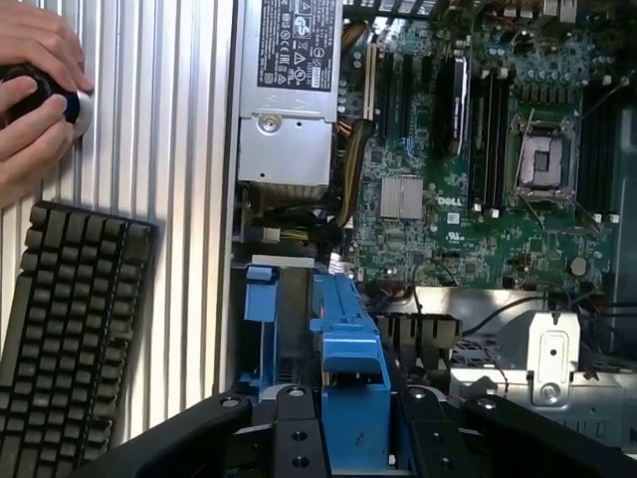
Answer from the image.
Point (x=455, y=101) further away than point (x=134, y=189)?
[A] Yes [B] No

[B]

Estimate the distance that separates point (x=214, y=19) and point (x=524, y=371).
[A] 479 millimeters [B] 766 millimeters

[A]

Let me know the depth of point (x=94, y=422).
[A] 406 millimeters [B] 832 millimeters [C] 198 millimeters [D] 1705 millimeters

[A]

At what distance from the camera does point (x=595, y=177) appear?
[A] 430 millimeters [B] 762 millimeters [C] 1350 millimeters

[A]

